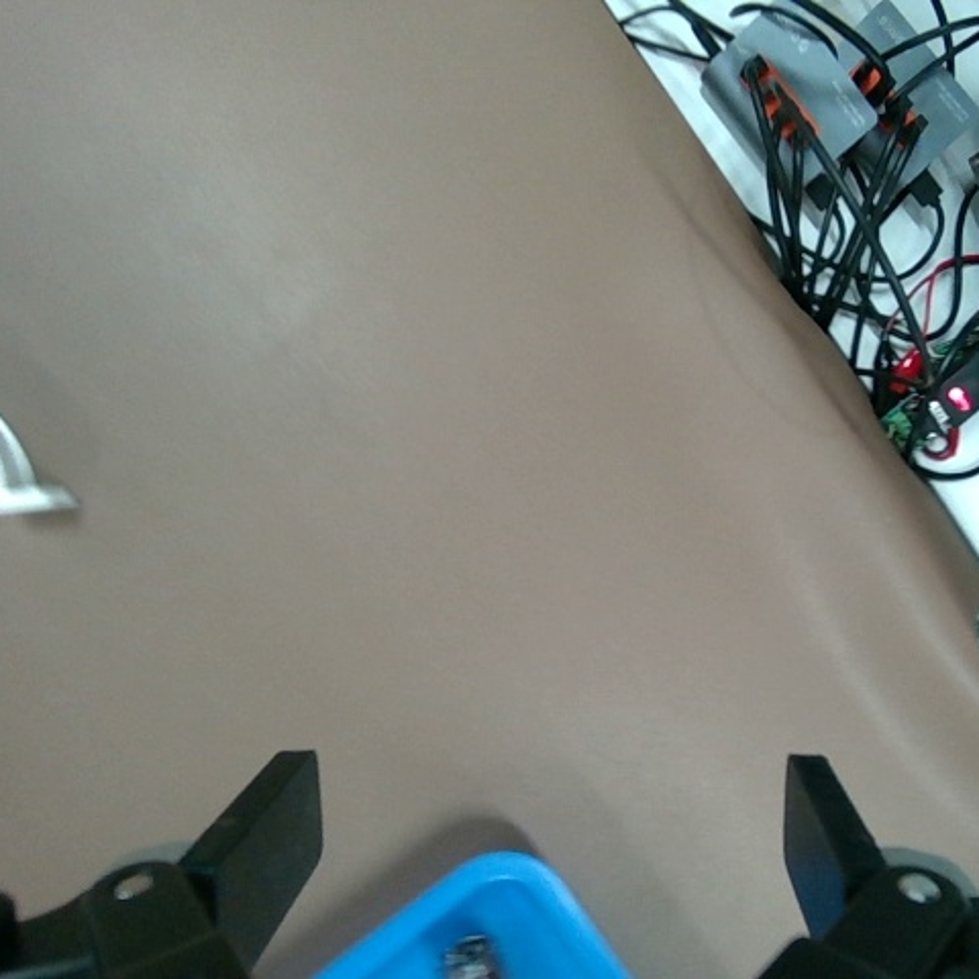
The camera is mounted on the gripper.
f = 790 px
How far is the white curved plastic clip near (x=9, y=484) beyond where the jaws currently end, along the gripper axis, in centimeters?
21.4
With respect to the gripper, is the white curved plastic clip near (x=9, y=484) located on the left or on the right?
left
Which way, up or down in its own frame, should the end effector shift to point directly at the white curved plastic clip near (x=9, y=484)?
up
